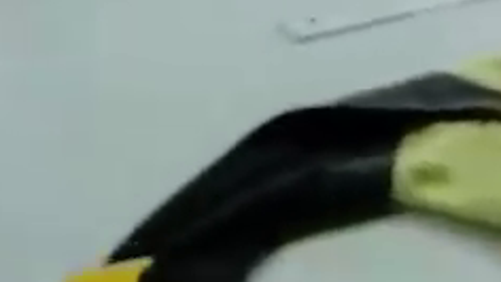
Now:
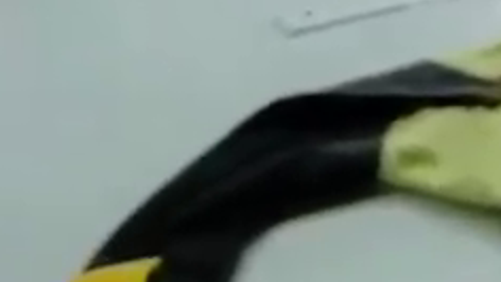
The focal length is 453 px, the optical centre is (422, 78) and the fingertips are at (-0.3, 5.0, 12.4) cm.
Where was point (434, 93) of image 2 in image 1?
[447, 107]
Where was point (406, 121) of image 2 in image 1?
[418, 137]
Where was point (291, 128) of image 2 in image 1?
[299, 143]
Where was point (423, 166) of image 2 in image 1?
[436, 184]
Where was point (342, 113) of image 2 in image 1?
[352, 128]
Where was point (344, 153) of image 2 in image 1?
[355, 171]
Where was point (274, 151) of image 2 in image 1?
[281, 168]
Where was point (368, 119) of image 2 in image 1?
[378, 135]
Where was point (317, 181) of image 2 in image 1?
[326, 200]
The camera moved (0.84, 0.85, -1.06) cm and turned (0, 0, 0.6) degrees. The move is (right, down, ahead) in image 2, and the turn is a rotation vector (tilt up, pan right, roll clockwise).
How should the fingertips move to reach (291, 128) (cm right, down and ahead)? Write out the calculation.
Match in image 1: (299, 143)
Lens distortion: small
Without the rotation = (299, 143) rotated by (0, 0, -0.6) degrees = (300, 144)
Parallax in y = 144 - 128 = 16 px
Pixels from centre = 144 - 78 = 66 px
Depth = (focal length * move down - pixels from centre * move ahead) / parallax = (453 * 0.85 - 66 * (-1.06)) / 16 = (385.05 - (-69.96)) / 16 = 455.01 / 16 = 28.4 cm
Right of the camera: about -8.5 cm
Down from the camera: about 3.2 cm
From the fingertips = (right, down, depth) - fingertips = (-8.5, 3.2, 28.4) - (-0.3, 5.0, 12.4) = (-8.2, -1.8, 16.0) cm
If I closed now, would that point be between the fingertips? no
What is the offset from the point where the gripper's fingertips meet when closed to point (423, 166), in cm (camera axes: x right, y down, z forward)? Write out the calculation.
Match in image 1: (436, 184)
Lens distortion: small
Without the rotation = (436, 184) rotated by (0, 0, -0.6) degrees = (437, 184)
Parallax in y = 184 - 166 = 18 px
Pixels from centre = 184 - 78 = 106 px
Depth = (focal length * move down - pixels from centre * move ahead) / parallax = (453 * 0.85 - 106 * (-1.06)) / 18 = (385.05 - (-112.36)) / 18 = 497.41 / 18 = 27.6 cm
Right of the camera = (x - centre x) * depth / focal length = (423 - 422) * 27.6 / 453 = 0.1 cm
Down from the camera = (y - centre y) * depth / focal length = (166 - 78) * 27.6 / 453 = 5.4 cm
From the fingertips = (right, down, depth) - fingertips = (0.1, 5.4, 27.6) - (-0.3, 5.0, 12.4) = (0.4, 0.4, 15.2) cm
If I closed now, would that point be between the fingertips? no
